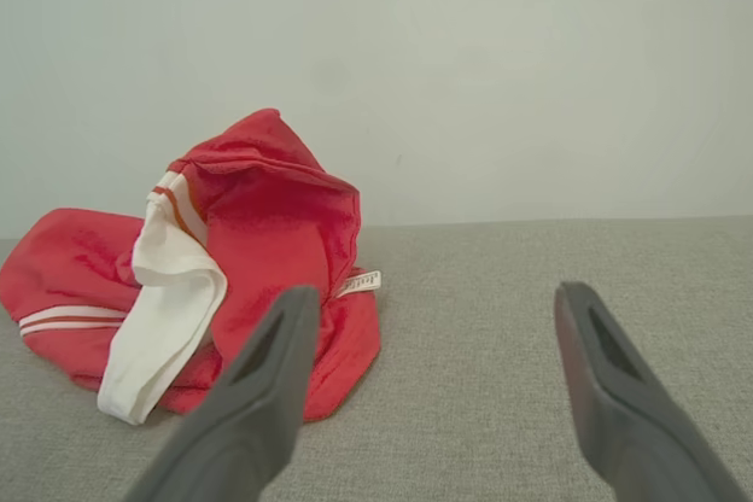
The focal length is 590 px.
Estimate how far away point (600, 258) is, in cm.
40.1
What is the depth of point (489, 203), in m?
0.694
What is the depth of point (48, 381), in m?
0.306
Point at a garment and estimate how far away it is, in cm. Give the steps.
Pixel: (254, 231)
Opposite edges: (66, 374), (359, 231)
Apparent size = √((359 − 66)² + (374 − 231)²) = 326 px
Real size ≈ 16.7 cm
Depth = focal length × real size / apparent size = 590 × 16.7 / 326 = 30.2 cm
